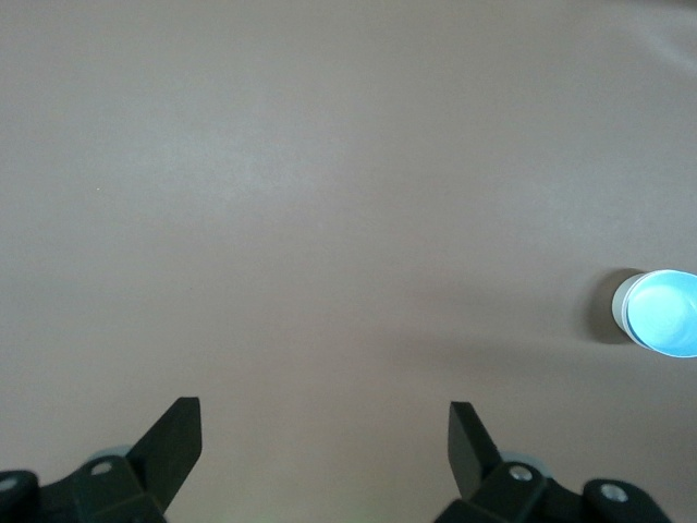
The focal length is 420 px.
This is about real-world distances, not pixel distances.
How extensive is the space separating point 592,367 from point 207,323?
2.002 ft

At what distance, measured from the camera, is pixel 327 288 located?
656 millimetres

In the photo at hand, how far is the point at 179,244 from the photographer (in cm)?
65.5

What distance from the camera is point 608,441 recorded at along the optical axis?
665 millimetres

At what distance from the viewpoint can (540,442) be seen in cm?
67.0

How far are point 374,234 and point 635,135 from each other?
16.38 inches

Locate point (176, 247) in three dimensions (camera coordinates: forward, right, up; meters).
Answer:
(0.655, -0.272, 0.029)

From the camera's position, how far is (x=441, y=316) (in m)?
0.656

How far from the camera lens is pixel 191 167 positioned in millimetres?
642

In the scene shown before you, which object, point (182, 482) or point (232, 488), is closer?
point (182, 482)

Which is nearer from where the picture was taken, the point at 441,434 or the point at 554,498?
the point at 554,498

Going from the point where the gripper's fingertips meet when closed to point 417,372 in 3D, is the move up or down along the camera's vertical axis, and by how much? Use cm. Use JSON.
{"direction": "down", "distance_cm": 10.5}

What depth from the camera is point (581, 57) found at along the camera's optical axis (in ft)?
2.014

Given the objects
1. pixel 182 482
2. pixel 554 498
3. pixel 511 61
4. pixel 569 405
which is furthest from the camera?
pixel 569 405

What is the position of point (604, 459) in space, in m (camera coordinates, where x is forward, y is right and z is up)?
(0.667, 0.404, -0.308)

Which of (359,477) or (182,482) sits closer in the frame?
(182,482)

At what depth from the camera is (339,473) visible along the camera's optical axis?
2.251 ft

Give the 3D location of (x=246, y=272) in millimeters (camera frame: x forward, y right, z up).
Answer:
(657, -164, -10)

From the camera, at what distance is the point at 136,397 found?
0.682 m

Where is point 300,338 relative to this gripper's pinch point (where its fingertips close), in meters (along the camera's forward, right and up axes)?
(0.501, -0.071, -0.051)

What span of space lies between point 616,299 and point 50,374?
35.15 inches

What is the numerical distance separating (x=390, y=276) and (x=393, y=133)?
215 millimetres

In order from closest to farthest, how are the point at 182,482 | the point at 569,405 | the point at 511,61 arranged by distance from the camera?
1. the point at 182,482
2. the point at 511,61
3. the point at 569,405

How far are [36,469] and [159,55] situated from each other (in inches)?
27.56

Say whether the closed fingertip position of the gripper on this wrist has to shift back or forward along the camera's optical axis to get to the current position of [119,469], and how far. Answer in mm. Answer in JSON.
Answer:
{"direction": "back", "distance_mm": 60}

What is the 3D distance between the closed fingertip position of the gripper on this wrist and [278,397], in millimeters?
543

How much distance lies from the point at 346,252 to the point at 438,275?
145 millimetres
